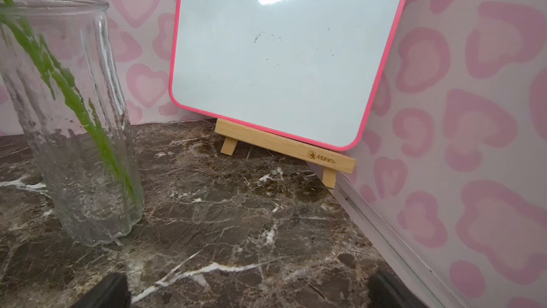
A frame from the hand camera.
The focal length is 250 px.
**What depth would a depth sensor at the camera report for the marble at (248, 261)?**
241 mm

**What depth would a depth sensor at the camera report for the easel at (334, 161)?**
327 mm

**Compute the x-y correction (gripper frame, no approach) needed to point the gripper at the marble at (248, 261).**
right 3 mm, down 114 mm

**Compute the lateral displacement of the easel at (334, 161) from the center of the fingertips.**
right 116 mm

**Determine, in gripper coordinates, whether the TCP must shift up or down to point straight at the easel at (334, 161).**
down

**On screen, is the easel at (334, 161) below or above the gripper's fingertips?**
above

